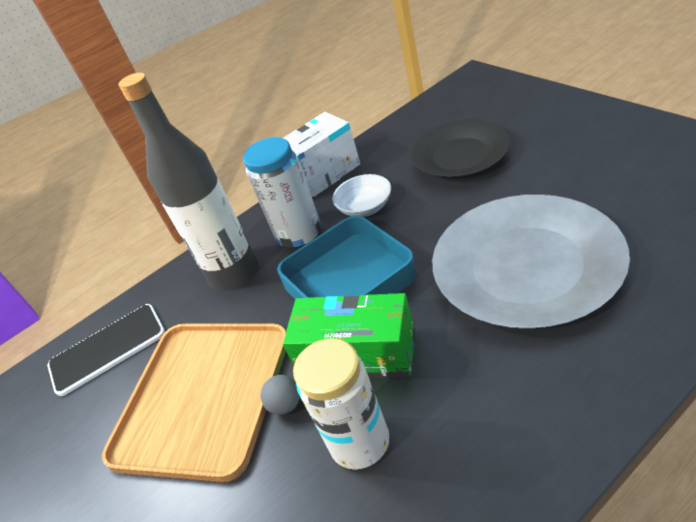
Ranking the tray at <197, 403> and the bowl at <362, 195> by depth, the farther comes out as the bowl.
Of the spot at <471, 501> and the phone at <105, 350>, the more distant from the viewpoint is the phone at <105, 350>.
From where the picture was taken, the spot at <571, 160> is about 33.9 inches away.
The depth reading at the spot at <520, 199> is 31.5 inches.
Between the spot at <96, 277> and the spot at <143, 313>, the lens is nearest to the spot at <143, 313>.
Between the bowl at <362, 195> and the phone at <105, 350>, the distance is 16.6 inches.
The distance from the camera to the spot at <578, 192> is 31.9 inches.
